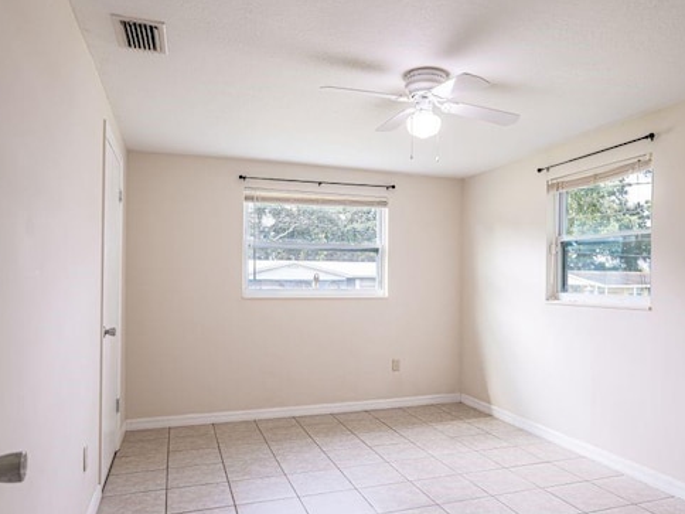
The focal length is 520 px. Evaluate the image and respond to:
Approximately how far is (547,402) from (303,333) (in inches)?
85.2

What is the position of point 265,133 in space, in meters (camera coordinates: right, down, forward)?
(-0.56, -0.89, 3.86)

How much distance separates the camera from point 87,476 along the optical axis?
2591 mm

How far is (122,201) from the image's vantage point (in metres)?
4.00

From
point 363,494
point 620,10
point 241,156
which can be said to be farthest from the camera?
point 241,156

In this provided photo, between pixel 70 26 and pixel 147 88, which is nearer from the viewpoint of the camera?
pixel 70 26

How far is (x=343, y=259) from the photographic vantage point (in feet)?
16.4

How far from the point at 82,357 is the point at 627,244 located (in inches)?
131

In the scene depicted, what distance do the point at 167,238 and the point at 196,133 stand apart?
102cm

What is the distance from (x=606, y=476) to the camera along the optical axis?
324 centimetres

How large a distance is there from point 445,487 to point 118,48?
295 centimetres

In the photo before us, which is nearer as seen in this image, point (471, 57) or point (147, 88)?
point (471, 57)

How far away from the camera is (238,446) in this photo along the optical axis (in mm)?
3866

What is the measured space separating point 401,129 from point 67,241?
2.33 m

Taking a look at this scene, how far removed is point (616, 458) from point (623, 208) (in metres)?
1.68

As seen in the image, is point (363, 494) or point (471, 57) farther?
point (363, 494)

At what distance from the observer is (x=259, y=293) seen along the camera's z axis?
15.5 feet

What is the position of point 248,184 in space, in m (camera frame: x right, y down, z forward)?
(-0.83, -0.64, 4.69)

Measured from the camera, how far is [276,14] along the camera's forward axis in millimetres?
2192

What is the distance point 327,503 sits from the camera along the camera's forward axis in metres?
2.87

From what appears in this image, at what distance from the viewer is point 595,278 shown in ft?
12.3

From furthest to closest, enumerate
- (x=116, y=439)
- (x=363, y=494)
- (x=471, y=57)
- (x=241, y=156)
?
1. (x=241, y=156)
2. (x=116, y=439)
3. (x=363, y=494)
4. (x=471, y=57)

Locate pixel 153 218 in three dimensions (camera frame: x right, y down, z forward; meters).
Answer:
(-1.57, -0.32, 4.44)
